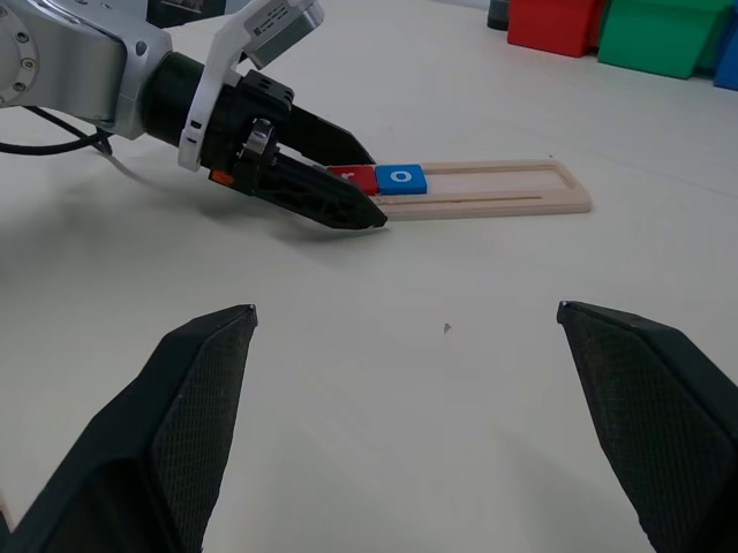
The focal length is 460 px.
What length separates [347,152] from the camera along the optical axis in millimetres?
293

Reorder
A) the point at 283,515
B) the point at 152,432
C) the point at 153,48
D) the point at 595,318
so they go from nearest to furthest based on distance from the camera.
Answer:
1. the point at 152,432
2. the point at 595,318
3. the point at 283,515
4. the point at 153,48

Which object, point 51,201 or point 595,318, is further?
point 51,201

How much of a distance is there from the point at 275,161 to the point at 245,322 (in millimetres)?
151

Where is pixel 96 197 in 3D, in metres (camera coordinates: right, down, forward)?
(-0.166, -0.049, 0.282)

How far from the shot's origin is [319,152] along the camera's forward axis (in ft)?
0.944

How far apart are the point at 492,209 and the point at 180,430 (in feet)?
0.793

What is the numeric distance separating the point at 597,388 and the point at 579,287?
149 millimetres

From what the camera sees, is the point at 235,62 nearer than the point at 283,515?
No

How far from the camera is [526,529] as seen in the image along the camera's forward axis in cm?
13.4

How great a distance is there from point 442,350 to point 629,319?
4.62 inches

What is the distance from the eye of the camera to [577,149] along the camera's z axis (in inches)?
13.50

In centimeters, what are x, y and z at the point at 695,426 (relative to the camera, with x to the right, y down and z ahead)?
(4.6, 2.1, 6.1)

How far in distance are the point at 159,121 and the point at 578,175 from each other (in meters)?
0.266

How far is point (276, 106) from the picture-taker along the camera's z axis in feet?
0.778

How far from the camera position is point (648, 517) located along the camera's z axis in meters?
0.072

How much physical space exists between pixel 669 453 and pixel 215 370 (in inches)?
2.83

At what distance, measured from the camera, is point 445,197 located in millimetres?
278

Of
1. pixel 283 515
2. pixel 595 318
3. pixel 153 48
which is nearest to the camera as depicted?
pixel 595 318

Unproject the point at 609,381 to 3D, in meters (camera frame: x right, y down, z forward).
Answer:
(0.046, 0.020, 0.083)

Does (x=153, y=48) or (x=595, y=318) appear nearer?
(x=595, y=318)

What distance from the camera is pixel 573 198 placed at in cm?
28.1

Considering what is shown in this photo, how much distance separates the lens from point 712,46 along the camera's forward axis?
485mm
